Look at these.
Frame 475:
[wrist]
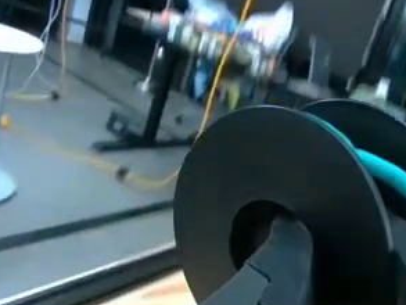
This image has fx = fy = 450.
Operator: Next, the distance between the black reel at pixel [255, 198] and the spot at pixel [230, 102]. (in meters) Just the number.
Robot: 3.36
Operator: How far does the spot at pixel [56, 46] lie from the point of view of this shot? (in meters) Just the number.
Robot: 4.74
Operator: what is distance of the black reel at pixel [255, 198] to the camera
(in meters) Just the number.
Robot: 0.10
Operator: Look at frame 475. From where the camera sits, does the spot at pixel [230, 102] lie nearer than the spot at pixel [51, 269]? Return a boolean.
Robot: false
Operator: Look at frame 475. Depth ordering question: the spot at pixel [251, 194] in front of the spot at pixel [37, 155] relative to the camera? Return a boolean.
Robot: true
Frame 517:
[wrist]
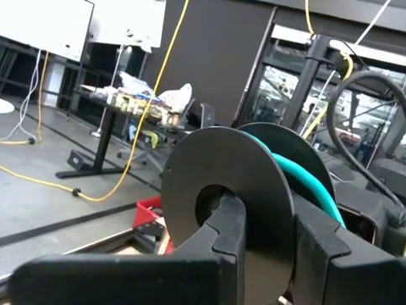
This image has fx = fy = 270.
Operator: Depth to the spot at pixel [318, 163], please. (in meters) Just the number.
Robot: 0.12
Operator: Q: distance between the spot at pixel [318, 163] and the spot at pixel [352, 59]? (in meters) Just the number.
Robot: 0.95
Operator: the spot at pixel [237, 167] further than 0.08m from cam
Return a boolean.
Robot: true
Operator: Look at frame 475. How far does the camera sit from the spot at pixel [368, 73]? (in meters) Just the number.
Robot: 3.19
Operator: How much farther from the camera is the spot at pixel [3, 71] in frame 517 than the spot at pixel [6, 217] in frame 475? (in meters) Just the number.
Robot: 1.95
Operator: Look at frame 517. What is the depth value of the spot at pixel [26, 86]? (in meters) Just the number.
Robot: 4.12
